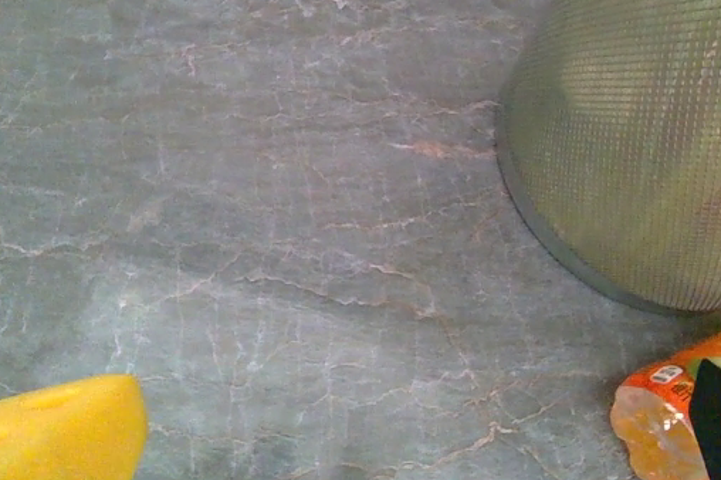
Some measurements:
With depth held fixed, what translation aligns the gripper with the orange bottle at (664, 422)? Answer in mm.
Right 116 mm and down 140 mm
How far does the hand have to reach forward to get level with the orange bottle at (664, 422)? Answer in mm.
115 mm
